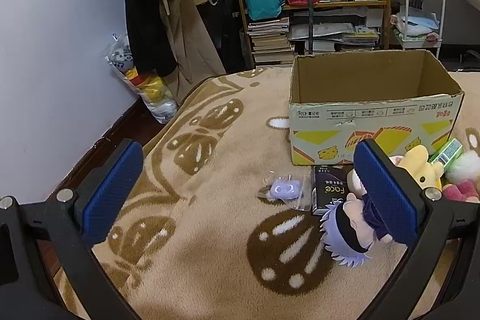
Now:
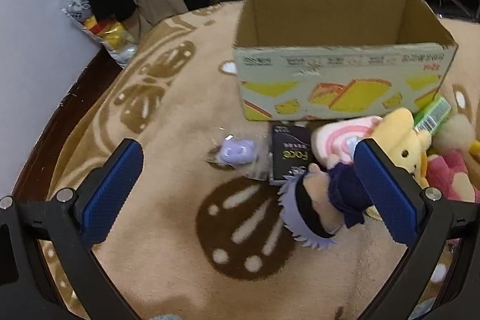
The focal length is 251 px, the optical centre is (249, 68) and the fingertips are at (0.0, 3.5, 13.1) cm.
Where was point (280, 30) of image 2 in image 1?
[320, 91]
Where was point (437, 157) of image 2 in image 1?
[451, 185]
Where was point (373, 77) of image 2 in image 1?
[396, 124]
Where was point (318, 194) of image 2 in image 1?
[355, 215]
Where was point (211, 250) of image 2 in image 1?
[260, 269]
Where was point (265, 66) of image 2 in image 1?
[314, 119]
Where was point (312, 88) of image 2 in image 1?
[348, 136]
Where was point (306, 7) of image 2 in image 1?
[341, 70]
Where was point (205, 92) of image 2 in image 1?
[254, 143]
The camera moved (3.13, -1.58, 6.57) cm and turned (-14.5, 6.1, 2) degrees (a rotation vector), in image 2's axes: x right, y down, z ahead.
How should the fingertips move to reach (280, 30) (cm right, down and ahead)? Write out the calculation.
In image 1: (320, 91)
Lens distortion: too large to triangulate
Estimated depth: about 37.6 cm
Right of the camera: about 4.8 cm
Down from the camera: about -5.9 cm
Offset = (right, down, depth) - fingertips = (4.8, -5.9, 37.6) - (0.0, 3.5, 13.1) = (4.8, -9.4, 24.5) cm
Is that point where the fingertips would close? no
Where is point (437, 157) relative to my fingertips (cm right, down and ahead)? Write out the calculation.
In image 1: (451, 185)
Lens distortion: too large to triangulate
Estimated depth: about 19.6 cm
Right of the camera: about 20.0 cm
Down from the camera: about 9.3 cm
Offset = (right, down, depth) - fingertips = (20.0, 9.3, 19.6) - (0.0, 3.5, 13.1) = (20.0, 5.8, 6.5) cm
Is that point where the fingertips would close? no
